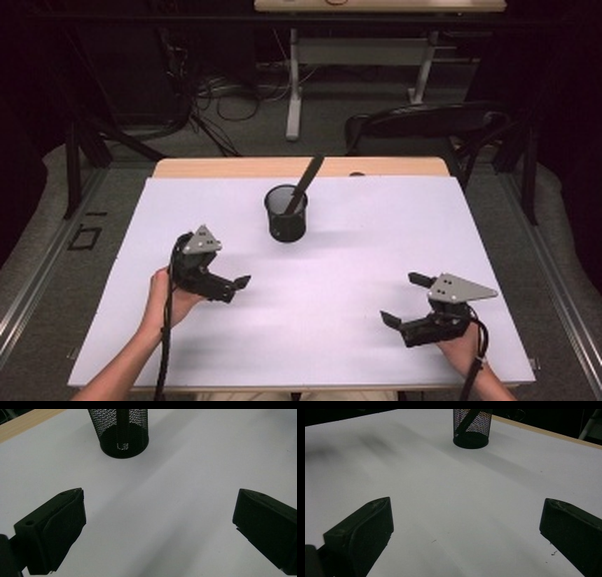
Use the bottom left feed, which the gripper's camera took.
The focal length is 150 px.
Input: Is the spot at pixel (x=52, y=565) nearer to the point the photo was taken from than the spot at pixel (x=10, y=497)?
A. Yes
B. No
Output: A.
Input: So how far is the spot at pixel (x=10, y=497) from the spot at pixel (x=72, y=491)?
A. 42.3 cm
B. 19.4 cm
C. 92.5 cm
Output: B.
Input: I'd like the distance from the camera to the spot at pixel (x=227, y=551).
A. 17.0 cm
B. 8.5 cm
C. 34.0 cm
D. 4.3 cm
Output: A.
Input: Estimate depth: the spot at pixel (x=187, y=512).
A. 41.9 cm
B. 19.4 cm
Output: B.
